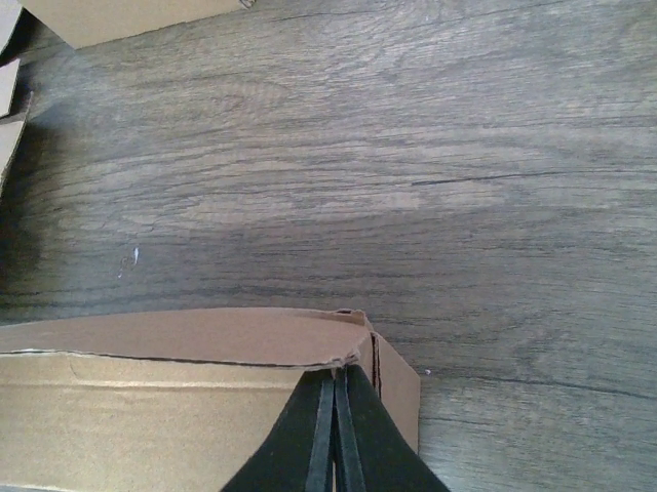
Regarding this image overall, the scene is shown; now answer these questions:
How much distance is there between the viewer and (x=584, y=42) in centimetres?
22.1

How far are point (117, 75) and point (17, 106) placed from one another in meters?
0.112

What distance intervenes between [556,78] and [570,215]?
0.268 ft

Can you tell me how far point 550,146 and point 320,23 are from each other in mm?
179

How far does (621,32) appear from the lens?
0.217 meters

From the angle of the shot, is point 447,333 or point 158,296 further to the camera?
point 158,296

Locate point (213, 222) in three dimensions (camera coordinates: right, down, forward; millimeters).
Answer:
(-74, -15, 262)

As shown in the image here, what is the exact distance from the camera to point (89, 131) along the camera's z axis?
32.6 cm

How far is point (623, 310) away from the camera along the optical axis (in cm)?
17.9

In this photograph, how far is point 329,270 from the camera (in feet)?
0.746

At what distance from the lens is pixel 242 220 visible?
0.255 m

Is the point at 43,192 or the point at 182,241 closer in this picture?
the point at 182,241

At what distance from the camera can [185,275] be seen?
0.256 meters

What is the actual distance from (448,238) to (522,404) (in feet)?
0.283

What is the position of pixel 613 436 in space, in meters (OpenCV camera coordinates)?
(0.121, 0.080, 0.167)

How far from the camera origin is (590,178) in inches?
7.85

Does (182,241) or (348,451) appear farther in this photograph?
(182,241)

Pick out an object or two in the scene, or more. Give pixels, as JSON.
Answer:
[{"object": "box", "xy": [154, 338]}]
